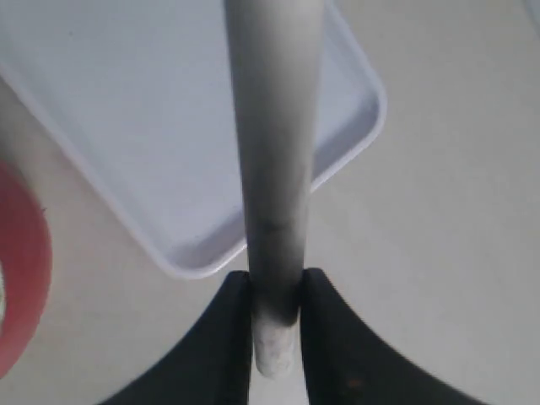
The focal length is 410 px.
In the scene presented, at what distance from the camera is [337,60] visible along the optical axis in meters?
0.304

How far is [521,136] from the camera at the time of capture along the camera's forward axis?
362mm

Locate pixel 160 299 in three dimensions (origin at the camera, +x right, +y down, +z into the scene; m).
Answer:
(-0.072, 0.075, 0.278)

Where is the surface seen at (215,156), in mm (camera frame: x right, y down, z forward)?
(-36, -20, 282)

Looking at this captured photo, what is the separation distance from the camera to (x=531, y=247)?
14.68 inches

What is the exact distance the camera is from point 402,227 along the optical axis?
331 mm

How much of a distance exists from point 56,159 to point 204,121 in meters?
0.093

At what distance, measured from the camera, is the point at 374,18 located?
1.025 feet

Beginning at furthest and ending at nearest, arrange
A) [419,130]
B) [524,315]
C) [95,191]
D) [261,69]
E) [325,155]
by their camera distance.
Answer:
1. [524,315]
2. [419,130]
3. [325,155]
4. [95,191]
5. [261,69]

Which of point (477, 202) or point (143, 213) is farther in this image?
point (477, 202)

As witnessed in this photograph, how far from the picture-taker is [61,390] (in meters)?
0.262

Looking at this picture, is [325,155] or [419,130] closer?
[325,155]

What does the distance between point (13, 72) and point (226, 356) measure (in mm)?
241

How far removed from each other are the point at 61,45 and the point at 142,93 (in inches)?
2.06

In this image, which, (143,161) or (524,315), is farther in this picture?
(524,315)

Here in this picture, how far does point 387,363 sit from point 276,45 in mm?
55

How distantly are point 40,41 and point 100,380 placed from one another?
21.3 centimetres

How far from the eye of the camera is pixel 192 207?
0.916 feet

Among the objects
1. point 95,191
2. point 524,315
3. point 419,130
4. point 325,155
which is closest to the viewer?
point 95,191

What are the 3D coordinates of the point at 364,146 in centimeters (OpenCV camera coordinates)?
(7.2, -3.0, 31.3)

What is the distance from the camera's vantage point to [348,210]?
316 mm

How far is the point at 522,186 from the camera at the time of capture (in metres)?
0.365

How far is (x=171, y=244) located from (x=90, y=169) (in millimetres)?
69
